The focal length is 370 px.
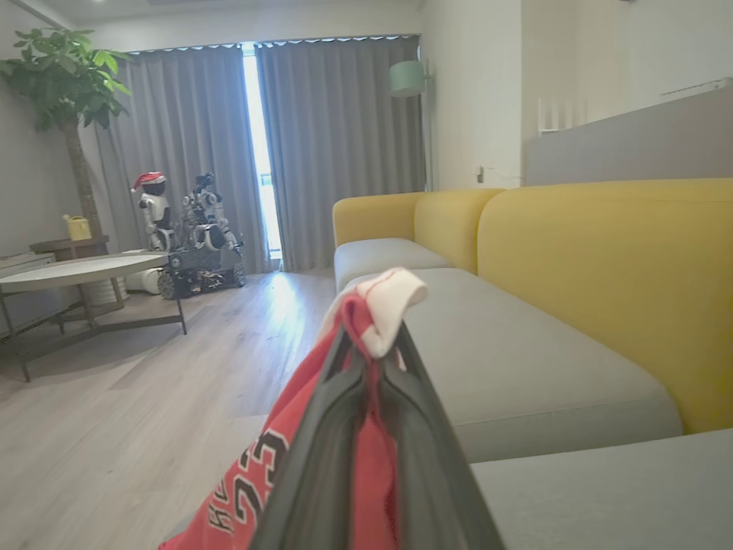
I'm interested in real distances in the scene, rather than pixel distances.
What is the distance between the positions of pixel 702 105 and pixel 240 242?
129.65 inches

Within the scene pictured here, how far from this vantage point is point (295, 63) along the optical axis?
11.449 feet

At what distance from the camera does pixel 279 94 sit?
352.2cm

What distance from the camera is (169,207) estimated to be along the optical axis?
132.56 inches

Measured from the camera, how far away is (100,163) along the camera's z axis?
3427 mm

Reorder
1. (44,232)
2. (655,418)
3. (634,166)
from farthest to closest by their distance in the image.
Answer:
(44,232)
(634,166)
(655,418)

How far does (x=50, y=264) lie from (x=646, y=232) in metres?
2.822

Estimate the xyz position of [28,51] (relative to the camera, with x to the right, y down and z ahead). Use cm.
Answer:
(-228.8, -151.9, 247.2)

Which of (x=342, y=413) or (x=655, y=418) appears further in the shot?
(x=655, y=418)

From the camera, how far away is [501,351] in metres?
0.749

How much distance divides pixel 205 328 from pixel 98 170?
90.09 inches

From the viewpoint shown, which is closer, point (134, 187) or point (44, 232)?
point (44, 232)

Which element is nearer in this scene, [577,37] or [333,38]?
[577,37]

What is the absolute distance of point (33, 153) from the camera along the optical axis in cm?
263.9

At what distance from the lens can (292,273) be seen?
363.0 cm

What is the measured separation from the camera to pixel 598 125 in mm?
1293

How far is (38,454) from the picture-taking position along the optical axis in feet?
3.623

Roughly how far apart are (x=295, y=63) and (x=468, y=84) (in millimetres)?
1844

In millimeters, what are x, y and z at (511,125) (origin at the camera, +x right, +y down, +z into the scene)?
(726, -750, 1881)

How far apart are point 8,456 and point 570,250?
1.790 meters

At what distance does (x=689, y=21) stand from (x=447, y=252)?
1266 millimetres

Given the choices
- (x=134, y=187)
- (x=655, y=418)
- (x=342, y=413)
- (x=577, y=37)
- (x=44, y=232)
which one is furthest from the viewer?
(x=134, y=187)

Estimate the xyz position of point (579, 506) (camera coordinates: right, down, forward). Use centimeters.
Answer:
(21.5, 23.3, 35.6)
